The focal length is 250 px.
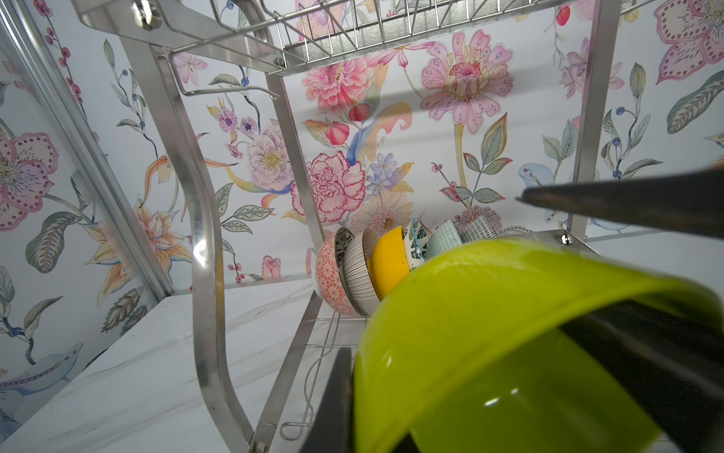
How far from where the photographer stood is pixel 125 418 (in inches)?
12.36

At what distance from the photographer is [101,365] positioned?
0.41 metres

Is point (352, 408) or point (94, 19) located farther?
point (94, 19)

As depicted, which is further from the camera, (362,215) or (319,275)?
(362,215)

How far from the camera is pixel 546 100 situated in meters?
0.43

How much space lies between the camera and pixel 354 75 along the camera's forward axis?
42.7 centimetres

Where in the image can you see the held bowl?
(489, 314)

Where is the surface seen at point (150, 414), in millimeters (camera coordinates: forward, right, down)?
(312, -257, 223)

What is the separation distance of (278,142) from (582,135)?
1.512 ft

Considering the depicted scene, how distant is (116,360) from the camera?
1.351ft

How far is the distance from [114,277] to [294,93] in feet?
1.69

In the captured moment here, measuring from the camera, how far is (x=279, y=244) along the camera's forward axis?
1.823ft

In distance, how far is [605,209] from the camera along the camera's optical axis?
6.3 cm

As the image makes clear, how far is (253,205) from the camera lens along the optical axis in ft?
1.74

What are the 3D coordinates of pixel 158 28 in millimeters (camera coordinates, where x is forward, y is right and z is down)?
(145, -115, -103)

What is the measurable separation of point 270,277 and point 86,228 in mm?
354

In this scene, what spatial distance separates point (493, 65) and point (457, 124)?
3.78 inches

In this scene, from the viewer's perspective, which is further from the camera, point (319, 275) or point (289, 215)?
point (289, 215)
